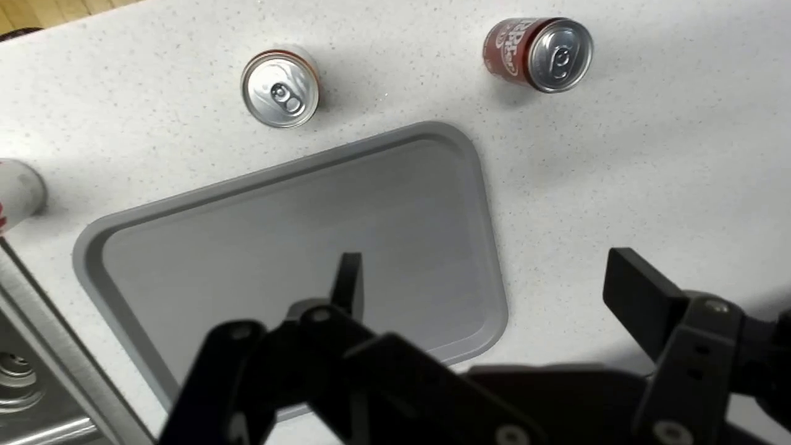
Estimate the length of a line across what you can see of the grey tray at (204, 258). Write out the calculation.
Physical size ≈ 41.1 cm
Edge pixels: (119, 337), (491, 226)
Apparent size = √((491 − 119)² + (337 − 226)²) = 388 px
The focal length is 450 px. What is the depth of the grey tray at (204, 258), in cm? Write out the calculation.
Distance from the camera = focal length × physical size / apparent size = 450 × 41.1 / 388 = 47.7 cm
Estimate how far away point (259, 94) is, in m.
0.323
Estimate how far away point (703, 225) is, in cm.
56.8
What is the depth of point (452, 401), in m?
0.078
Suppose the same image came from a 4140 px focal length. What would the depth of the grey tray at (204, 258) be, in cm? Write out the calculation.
Distance from the camera = focal length × physical size / apparent size = 4140 × 41.1 / 388 = 438.5 cm
